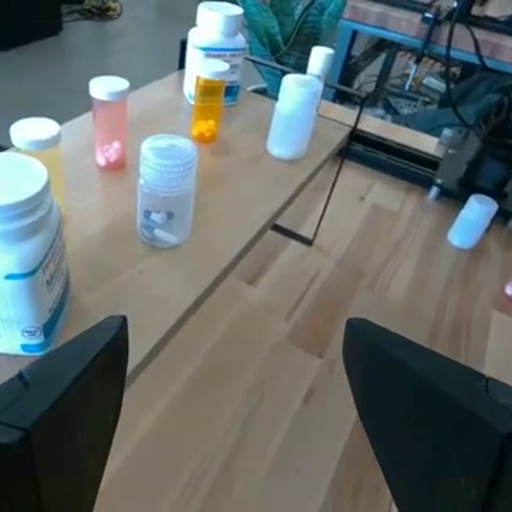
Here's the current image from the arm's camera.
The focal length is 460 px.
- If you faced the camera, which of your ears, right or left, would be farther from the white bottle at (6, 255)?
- left
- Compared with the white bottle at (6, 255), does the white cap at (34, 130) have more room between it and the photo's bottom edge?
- yes
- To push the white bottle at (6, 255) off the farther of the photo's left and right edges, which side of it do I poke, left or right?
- left
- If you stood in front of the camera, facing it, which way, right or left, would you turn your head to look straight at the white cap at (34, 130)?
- right
